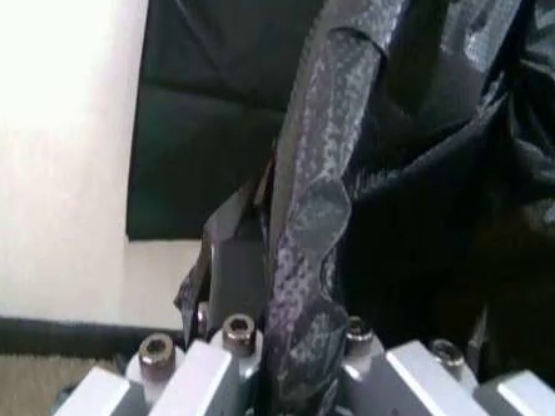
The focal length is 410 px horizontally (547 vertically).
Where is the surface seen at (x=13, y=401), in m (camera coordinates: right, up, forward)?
(-0.308, -0.169, 0.434)

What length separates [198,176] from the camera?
0.362 meters

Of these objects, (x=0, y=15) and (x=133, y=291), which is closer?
(x=0, y=15)

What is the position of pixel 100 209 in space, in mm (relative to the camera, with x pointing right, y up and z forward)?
(-177, -1, 391)

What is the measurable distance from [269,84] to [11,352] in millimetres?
396

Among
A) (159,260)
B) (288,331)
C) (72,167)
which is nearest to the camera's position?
(288,331)

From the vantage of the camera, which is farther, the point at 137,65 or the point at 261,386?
the point at 137,65

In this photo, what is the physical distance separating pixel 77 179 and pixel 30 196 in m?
0.045

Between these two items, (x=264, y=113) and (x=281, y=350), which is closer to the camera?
(x=281, y=350)

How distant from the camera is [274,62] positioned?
332 millimetres

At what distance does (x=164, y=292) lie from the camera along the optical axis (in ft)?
1.559

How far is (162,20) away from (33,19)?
0.318ft

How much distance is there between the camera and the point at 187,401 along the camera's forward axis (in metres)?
0.069

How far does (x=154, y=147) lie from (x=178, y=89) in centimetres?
4.4

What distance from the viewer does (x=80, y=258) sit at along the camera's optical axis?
0.417m

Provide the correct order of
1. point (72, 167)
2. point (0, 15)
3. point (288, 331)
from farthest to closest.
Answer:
point (72, 167)
point (0, 15)
point (288, 331)

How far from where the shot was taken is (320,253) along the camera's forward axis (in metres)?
0.087

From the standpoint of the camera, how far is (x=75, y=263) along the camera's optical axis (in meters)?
0.417

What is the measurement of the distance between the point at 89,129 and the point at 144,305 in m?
0.197

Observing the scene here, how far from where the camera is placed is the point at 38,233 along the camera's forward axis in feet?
1.253

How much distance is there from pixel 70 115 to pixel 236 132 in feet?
0.465

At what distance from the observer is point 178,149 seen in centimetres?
34.5

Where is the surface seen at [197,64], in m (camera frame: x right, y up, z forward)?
(-0.063, 0.084, 0.317)
